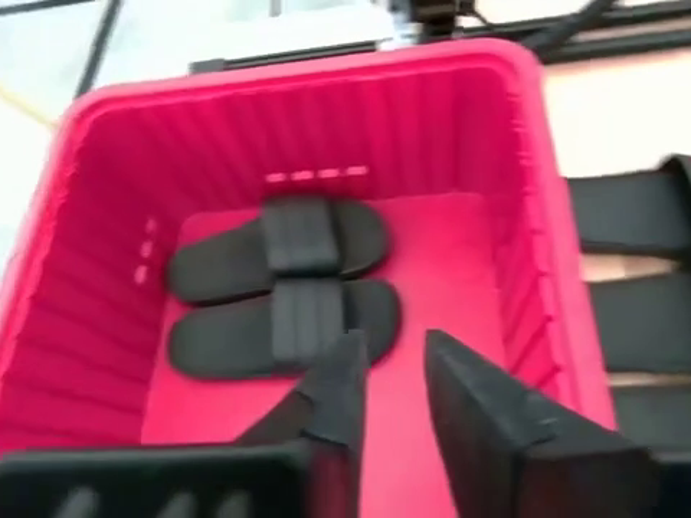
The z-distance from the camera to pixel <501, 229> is 469 mm.
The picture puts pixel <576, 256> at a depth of 304 mm.
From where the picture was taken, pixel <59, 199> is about 418 mm away.
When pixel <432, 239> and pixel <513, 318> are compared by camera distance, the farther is pixel <432, 239>.
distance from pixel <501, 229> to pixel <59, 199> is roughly 418 mm
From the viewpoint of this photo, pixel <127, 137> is 483 mm away.
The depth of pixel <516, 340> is 419 mm.
